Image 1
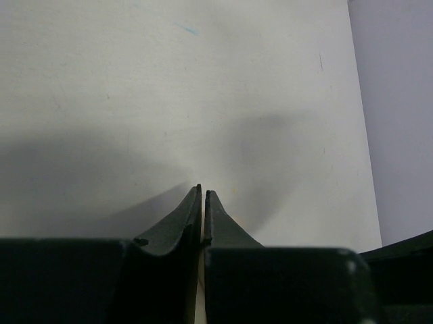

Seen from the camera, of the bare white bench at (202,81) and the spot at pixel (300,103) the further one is the spot at pixel (300,103).
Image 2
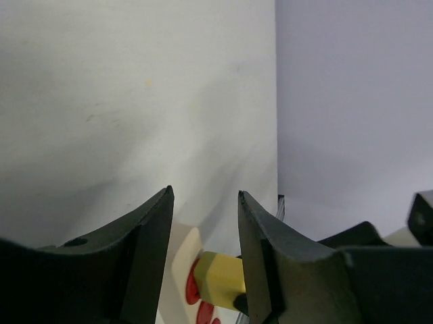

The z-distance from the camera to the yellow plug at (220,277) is 20.8 centimetres.
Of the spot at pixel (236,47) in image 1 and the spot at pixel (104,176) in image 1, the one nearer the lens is the spot at pixel (104,176) in image 1.
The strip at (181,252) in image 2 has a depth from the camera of 20.2 centimetres.
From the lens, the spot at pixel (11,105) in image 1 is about 10.2 centimetres away.
